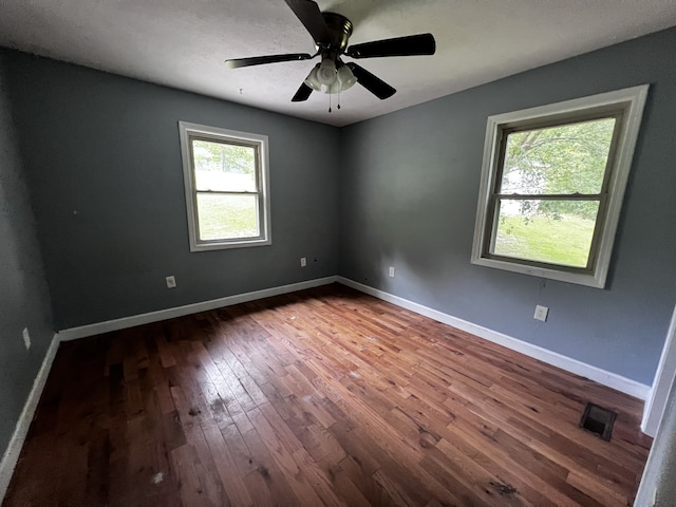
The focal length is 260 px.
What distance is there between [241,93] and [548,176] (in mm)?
2921

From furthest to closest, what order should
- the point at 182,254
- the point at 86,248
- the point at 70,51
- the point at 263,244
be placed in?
the point at 263,244 > the point at 182,254 > the point at 86,248 > the point at 70,51

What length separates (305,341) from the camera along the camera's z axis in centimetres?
242

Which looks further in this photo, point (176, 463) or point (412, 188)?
point (412, 188)

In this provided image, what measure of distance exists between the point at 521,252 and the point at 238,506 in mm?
2622

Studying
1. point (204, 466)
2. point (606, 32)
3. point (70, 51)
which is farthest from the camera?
point (70, 51)

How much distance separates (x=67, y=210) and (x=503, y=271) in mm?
3858

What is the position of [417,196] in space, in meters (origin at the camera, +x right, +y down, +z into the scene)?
(0.91, -0.64, 2.94)

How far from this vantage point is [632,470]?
1.28 meters

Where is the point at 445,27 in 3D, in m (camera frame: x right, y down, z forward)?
(0.66, -1.39, 1.59)

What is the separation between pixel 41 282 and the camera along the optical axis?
208cm

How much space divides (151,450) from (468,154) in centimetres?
318

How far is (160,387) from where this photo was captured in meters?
1.80

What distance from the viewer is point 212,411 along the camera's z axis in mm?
1607

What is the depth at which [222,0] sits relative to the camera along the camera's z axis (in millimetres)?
1392

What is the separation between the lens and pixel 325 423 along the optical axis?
5.02 feet

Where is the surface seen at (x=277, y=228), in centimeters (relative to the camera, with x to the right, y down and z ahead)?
(-81, -33, 346)

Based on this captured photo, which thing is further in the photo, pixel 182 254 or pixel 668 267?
pixel 182 254

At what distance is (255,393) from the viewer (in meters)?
1.76

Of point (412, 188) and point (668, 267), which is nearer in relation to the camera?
point (668, 267)

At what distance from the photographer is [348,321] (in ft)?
9.33

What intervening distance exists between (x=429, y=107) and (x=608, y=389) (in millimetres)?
2832

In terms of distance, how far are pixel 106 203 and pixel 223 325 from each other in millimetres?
1558
